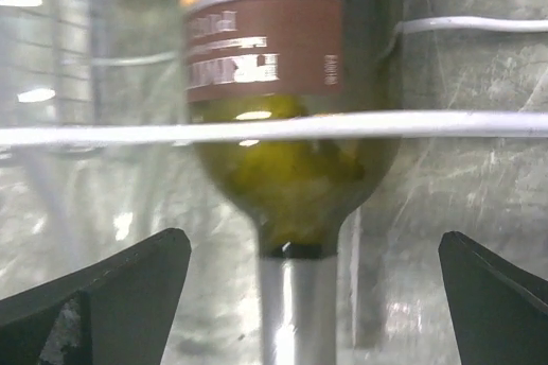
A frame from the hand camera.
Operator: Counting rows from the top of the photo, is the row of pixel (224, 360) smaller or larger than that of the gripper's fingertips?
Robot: The row number is larger for pixel (224, 360).
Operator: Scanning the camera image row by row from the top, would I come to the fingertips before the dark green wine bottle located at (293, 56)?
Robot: No.
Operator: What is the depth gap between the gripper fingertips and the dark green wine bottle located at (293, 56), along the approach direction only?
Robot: Along the tool axis, the dark green wine bottle located at (293, 56) sits beyond the tool tip by 2.7 cm.
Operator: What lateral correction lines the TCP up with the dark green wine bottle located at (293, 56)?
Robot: In the left-right direction, the dark green wine bottle located at (293, 56) is displaced from the claw by 0.4 cm to the left.
